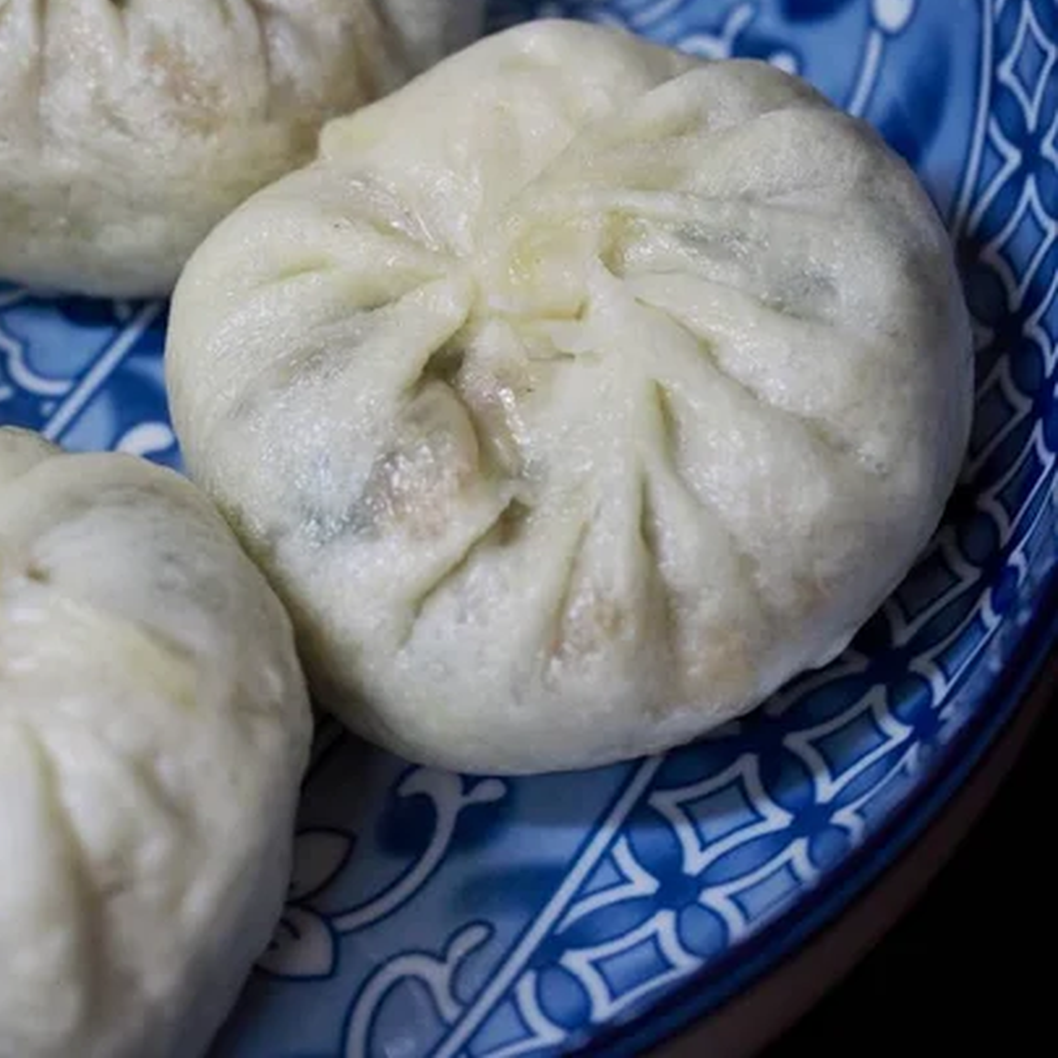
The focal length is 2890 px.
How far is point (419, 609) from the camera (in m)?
0.29
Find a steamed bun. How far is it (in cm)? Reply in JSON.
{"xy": [576, 398], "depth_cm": 29.6}
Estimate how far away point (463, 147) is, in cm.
31.4
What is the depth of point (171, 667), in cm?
27.3
